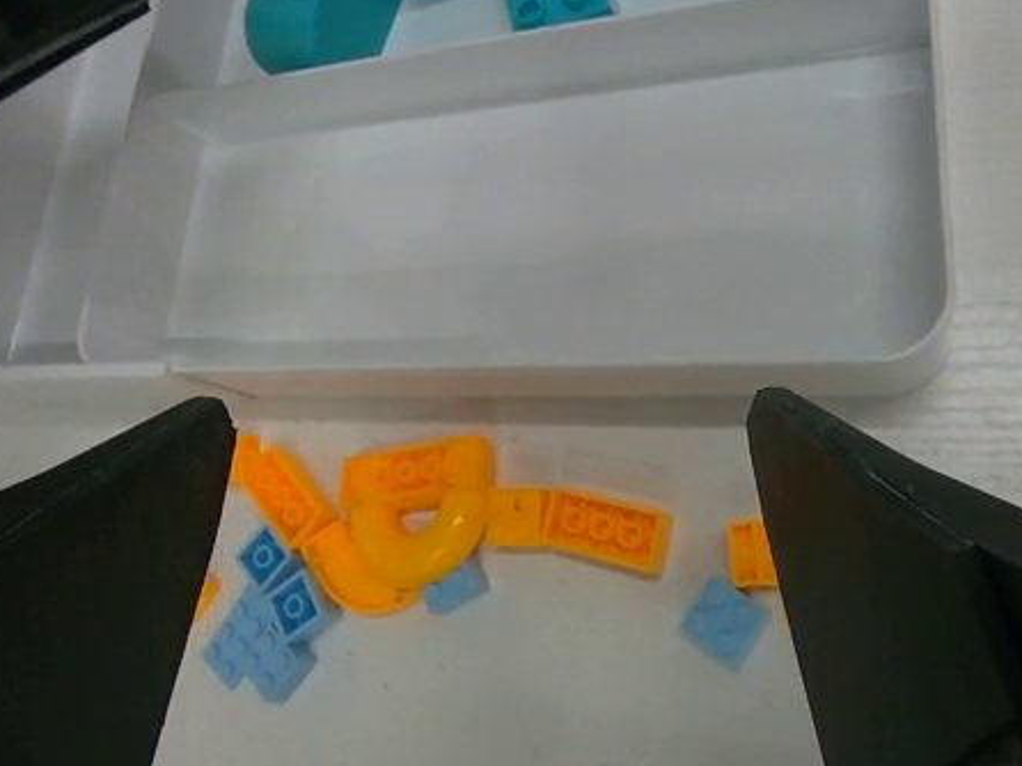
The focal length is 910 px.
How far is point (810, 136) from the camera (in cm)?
25.4
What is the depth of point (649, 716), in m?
0.228
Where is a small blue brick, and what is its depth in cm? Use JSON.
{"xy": [727, 620], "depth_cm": 21.9}
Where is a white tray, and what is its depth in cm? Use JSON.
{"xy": [677, 196], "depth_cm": 26.6}
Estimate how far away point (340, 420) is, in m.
0.295
